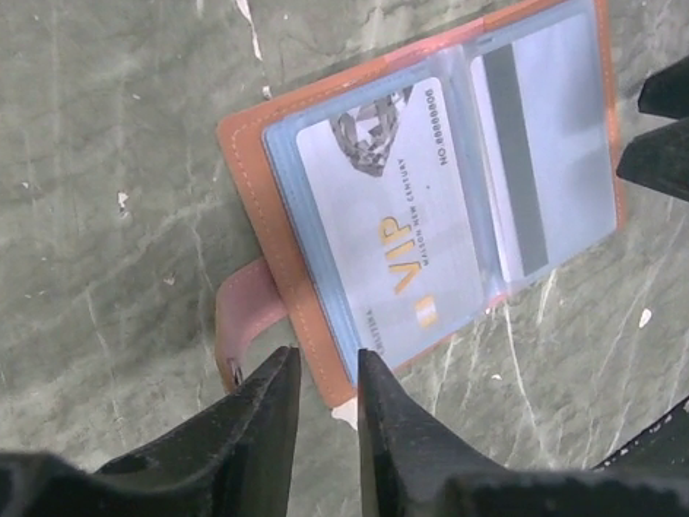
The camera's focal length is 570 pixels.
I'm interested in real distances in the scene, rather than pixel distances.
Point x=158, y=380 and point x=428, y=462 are 4.5 in apart.
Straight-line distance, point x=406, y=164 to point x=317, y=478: 4.6 in.
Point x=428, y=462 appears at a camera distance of 3.0 in.
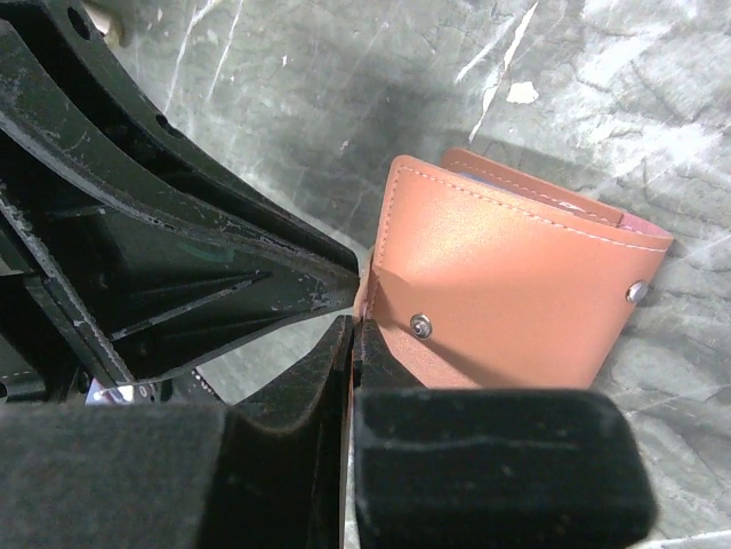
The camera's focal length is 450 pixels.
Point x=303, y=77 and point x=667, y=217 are 5.6 in apart.
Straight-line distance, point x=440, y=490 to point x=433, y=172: 4.5 in.
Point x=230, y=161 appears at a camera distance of 9.1 in.
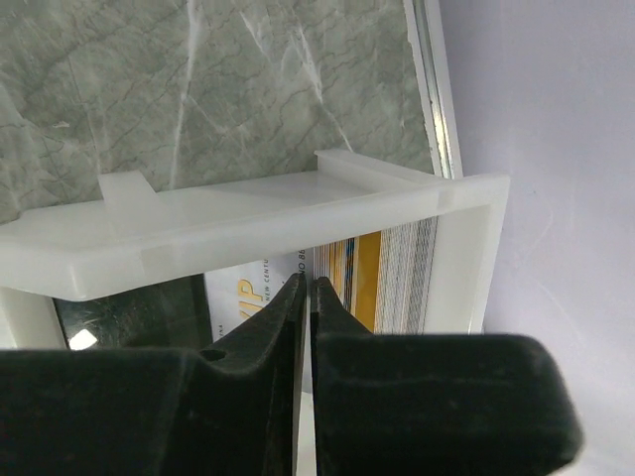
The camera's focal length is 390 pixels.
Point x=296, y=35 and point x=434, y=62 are 3.7 in apart.
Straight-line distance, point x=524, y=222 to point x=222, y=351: 10.3 in.
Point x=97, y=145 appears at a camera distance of 5.5 in.
